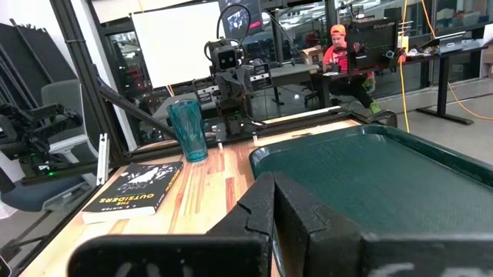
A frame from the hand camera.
> Break down the path from the hand to the tray @ 410,188 into its three gripper-frame parts. In centimetres, please. Format: JSON Use signs: + is left and down and forward.
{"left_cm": -23.6, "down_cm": 15.2, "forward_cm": 24.1}
